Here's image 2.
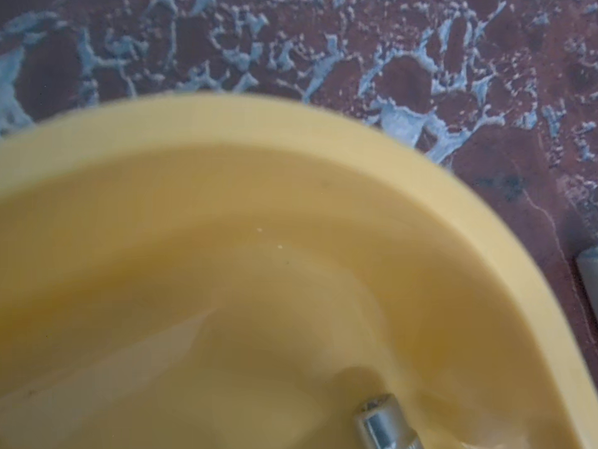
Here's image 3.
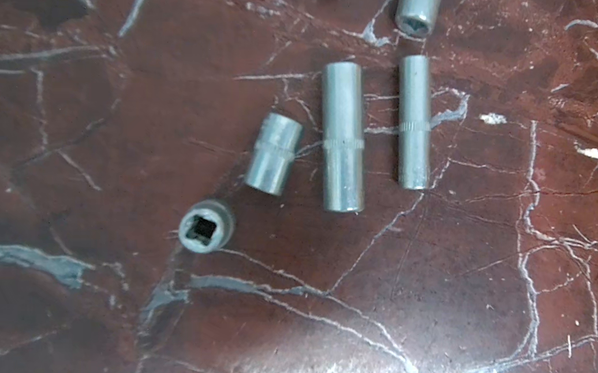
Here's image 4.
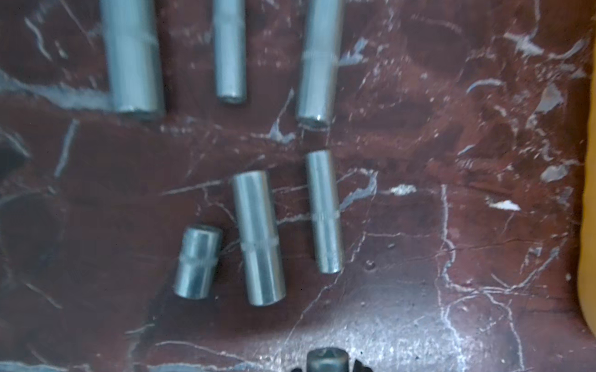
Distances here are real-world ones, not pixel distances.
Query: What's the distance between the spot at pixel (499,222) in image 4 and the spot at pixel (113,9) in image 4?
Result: 0.17m.
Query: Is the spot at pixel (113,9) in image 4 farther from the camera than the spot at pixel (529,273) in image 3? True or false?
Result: False.
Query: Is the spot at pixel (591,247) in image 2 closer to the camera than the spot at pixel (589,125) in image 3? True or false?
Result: True.
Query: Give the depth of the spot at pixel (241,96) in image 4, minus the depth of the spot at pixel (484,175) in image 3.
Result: -0.03m.
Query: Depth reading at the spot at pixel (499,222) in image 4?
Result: 0.13m.
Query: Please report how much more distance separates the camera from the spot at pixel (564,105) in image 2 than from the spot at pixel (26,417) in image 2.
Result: 0.03m.
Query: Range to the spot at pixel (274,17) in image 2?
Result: 0.12m.
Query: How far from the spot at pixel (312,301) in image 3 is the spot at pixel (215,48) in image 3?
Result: 0.09m.
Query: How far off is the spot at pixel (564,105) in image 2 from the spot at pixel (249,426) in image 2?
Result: 0.13m.
